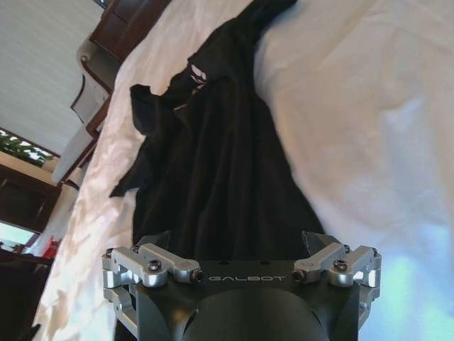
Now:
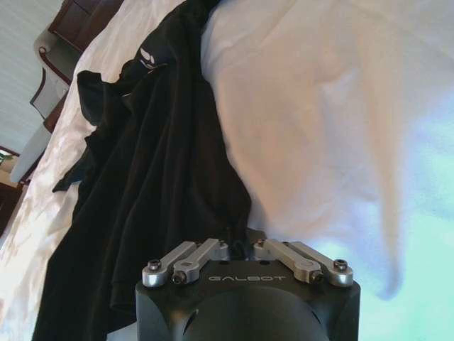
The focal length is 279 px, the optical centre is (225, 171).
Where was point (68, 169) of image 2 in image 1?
[122, 176]
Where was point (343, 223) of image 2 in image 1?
[412, 244]
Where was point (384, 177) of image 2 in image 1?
[453, 204]
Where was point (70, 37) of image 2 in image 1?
[108, 45]
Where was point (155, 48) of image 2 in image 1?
[207, 66]
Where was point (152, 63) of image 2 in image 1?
[203, 79]
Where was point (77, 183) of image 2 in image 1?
[134, 190]
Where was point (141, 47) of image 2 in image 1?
[192, 64]
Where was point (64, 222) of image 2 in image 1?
[124, 226]
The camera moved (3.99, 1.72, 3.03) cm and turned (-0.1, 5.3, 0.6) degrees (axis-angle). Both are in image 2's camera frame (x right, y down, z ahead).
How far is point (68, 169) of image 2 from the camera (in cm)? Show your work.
Match in image 1: (122, 176)
Lens distortion: small
Corrected for the turn = (122, 176) rotated by (0.1, -5.3, -0.6) degrees = (92, 177)
Parallax in x = 92 - 68 = 24 px
Pixels from centre = 92 - 225 = -133 px
Depth = (focal length · move right - pixels from centre · move ahead) / parallax = (279 · 3.99 - (-133) · 3.03) / 24 = (1113.21 - (-402.99)) / 24 = 1516.2 / 24 = 63.2 cm
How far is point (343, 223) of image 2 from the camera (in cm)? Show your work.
Match in image 1: (412, 244)
Lens distortion: small
Corrected for the turn = (412, 244) rotated by (0.1, -5.3, -0.6) degrees = (377, 238)
Parallax in x = 377 - 343 = 34 px
Pixels from centre = 377 - 225 = 152 px
Depth = (focal length · move right - pixels from centre · move ahead) / parallax = (279 · 3.99 - 152 · 3.03) / 34 = (1113.21 - 460.56) / 34 = 652.65 / 34 = 19.2 cm
